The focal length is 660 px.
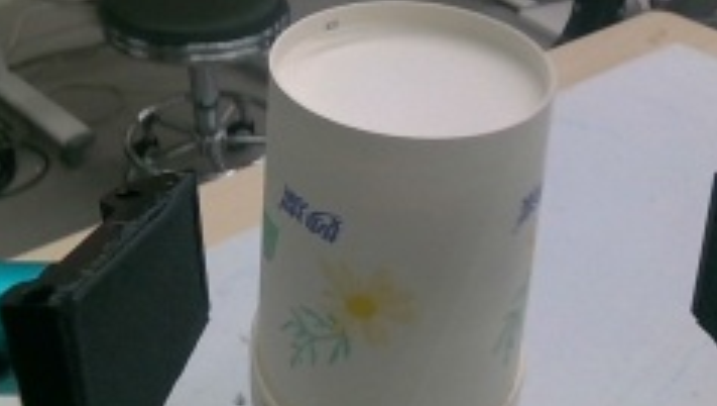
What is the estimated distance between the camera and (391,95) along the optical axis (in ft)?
0.387

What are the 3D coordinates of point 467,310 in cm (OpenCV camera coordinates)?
(2.1, 2.1, 12.5)

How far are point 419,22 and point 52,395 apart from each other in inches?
4.08

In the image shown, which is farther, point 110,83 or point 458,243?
point 110,83

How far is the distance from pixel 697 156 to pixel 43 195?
4.225 ft

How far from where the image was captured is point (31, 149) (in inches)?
59.13

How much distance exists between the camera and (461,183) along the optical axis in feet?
0.362

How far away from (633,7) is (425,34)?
227.7 centimetres

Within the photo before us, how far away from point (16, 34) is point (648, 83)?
1.889 meters

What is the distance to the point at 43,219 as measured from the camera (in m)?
1.324

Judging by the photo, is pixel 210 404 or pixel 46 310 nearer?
pixel 46 310

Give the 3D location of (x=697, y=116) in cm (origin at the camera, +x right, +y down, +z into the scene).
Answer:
(25.9, -6.6, 48.8)

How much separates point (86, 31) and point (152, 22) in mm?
1040

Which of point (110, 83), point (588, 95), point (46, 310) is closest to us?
point (46, 310)

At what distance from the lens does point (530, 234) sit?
0.130 metres

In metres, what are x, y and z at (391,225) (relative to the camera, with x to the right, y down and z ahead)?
(0.006, 0.004, 0.113)

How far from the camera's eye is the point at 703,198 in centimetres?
40.6

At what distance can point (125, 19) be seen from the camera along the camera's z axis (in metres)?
1.056

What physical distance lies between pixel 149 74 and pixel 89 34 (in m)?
0.307

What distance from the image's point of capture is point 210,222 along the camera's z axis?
0.372m

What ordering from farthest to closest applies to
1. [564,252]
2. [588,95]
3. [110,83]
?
1. [110,83]
2. [588,95]
3. [564,252]

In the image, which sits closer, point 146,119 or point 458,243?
point 458,243

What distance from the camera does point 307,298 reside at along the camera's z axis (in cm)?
12.9
